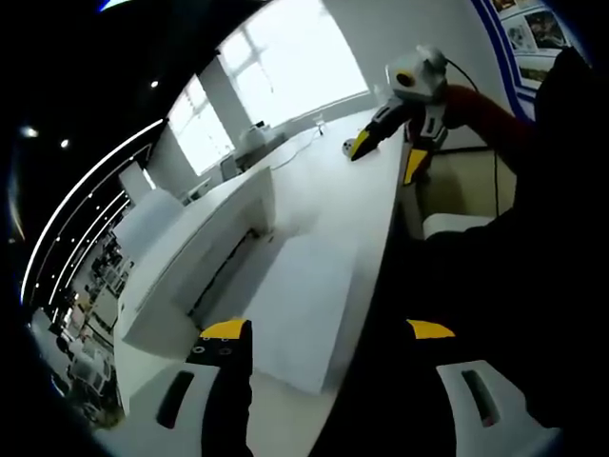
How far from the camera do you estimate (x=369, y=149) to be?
0.277 m

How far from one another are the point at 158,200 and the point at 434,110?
2.195ft

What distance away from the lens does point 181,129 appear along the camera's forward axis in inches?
119.18

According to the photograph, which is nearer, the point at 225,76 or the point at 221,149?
the point at 225,76

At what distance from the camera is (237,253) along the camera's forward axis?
0.399m

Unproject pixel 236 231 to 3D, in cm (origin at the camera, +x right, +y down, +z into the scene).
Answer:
(-17.9, 0.4, 39.0)

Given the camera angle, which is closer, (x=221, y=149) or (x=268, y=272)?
(x=268, y=272)

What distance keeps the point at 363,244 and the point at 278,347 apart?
0.635 ft

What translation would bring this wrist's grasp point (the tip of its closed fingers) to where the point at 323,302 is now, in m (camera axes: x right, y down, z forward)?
(0.003, 0.027, 0.080)

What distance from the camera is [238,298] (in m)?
0.296

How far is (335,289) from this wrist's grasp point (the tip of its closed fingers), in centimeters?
8.7

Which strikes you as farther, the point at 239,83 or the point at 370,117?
the point at 239,83

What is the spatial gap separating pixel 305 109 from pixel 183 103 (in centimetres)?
266.2

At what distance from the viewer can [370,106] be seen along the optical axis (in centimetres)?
195.5

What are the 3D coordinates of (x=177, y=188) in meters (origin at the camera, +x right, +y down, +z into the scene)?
(-3.941, -1.129, 4.308)

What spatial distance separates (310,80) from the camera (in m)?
1.943

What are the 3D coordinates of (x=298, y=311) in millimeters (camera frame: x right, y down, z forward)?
(-27, 91, 210)

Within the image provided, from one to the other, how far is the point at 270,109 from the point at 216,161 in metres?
1.676

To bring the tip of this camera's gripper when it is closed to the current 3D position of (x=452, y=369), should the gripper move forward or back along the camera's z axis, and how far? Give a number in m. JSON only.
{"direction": "back", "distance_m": 0.078}

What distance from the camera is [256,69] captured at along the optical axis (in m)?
1.973

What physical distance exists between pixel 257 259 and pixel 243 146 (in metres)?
2.454

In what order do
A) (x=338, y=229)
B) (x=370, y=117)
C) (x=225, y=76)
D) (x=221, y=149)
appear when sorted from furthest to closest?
(x=221, y=149) > (x=225, y=76) > (x=370, y=117) > (x=338, y=229)

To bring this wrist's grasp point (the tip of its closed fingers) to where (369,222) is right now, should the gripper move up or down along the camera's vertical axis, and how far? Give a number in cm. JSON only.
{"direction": "up", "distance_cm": 6.3}

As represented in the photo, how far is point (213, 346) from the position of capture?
7.2cm

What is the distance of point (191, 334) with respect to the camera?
255mm

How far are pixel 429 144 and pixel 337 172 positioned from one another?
1.284 ft

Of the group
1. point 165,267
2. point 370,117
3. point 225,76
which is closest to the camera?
point 165,267
